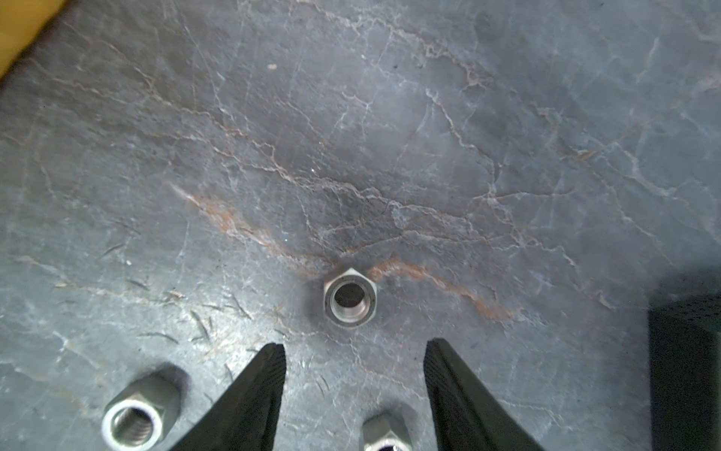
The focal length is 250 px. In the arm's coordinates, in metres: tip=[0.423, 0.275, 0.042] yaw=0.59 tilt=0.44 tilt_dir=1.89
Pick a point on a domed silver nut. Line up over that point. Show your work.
Domed silver nut: pixel (349, 292)
Where the gripper would land: (349, 329)
Gap right in the picture ≈ -0.001 m
Gap up in the picture ≈ 0.017 m
Picture right, in the arm's axes = (cos(yaw), sin(yaw)) = (cos(0.59), sin(0.59)) = (0.831, 0.556)
Picture up, in the arm's axes = (-sin(yaw), cos(yaw)) = (-0.556, 0.831)
Move = gap right × picture right + gap up × picture up = -0.001 × (0.831, 0.556) + 0.017 × (-0.556, 0.831) = (-0.010, 0.014) m
Goal = tip + move = (0.423, 0.275) + (-0.010, 0.014) = (0.413, 0.289) m
Length of the move = √((-0.010)² + 0.014²) = 0.017 m
Lined up before the move (within 0.02 m)? 0.017 < 0.02, so yes
